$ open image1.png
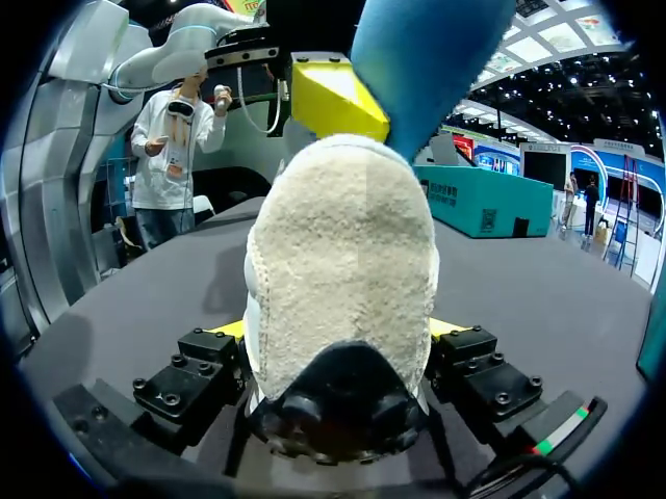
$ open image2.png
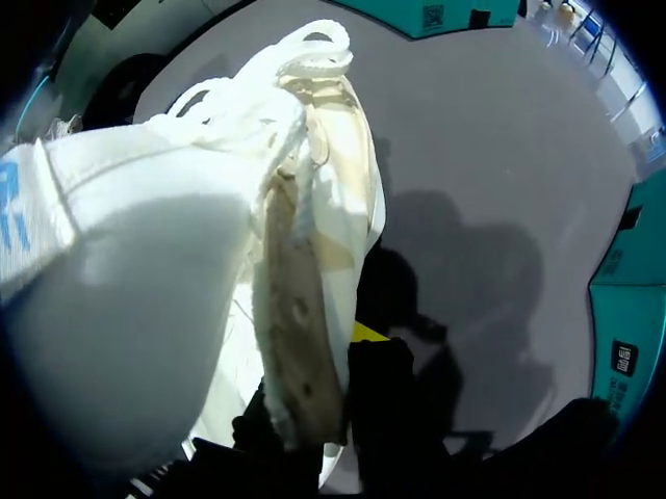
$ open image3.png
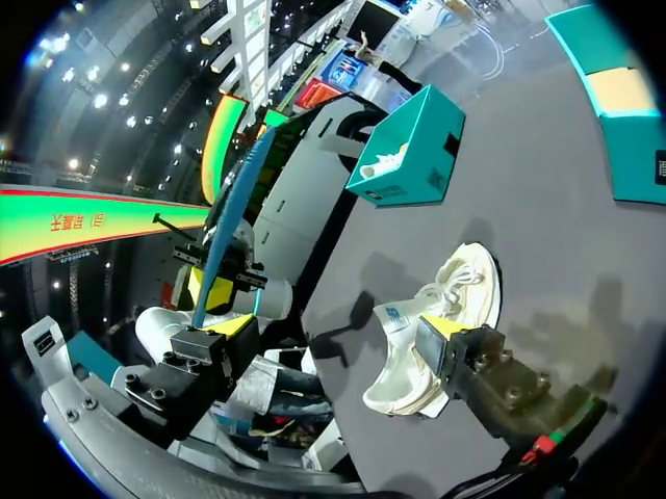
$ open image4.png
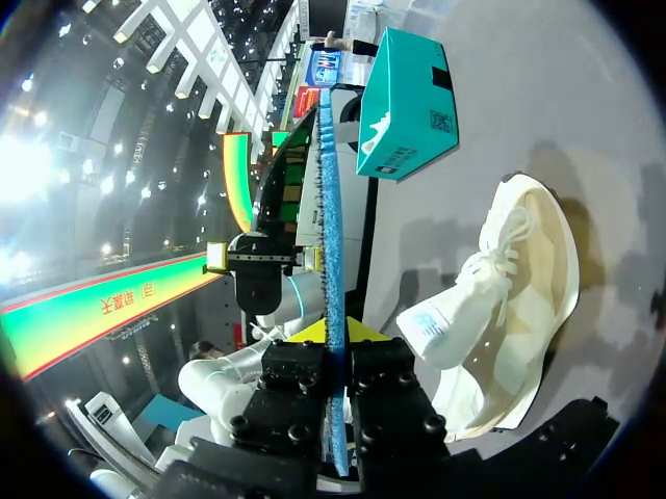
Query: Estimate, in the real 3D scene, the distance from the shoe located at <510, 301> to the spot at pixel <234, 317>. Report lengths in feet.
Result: 23.3 feet
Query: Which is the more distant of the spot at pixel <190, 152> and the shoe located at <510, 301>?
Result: the spot at pixel <190, 152>
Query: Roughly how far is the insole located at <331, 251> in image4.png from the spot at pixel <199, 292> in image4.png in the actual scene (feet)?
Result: 23.0 feet
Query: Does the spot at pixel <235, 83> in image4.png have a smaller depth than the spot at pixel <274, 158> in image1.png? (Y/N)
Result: N
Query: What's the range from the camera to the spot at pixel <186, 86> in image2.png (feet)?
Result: 1.0 feet
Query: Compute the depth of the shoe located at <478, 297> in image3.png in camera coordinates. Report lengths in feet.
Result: 0.8 feet
